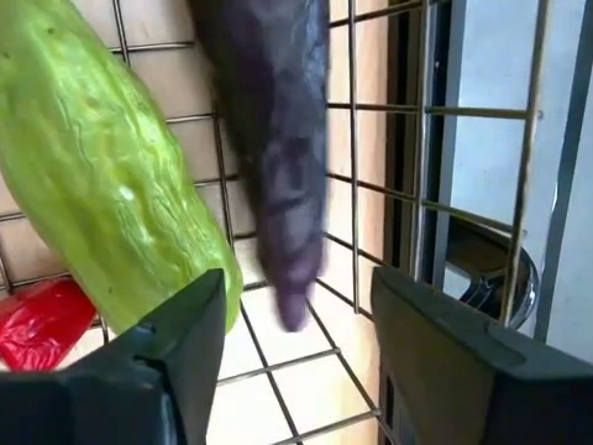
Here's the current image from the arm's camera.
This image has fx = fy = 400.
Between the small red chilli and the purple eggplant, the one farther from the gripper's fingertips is the small red chilli.
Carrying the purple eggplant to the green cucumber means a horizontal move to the left in the frame.
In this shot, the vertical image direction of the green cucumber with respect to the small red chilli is up.
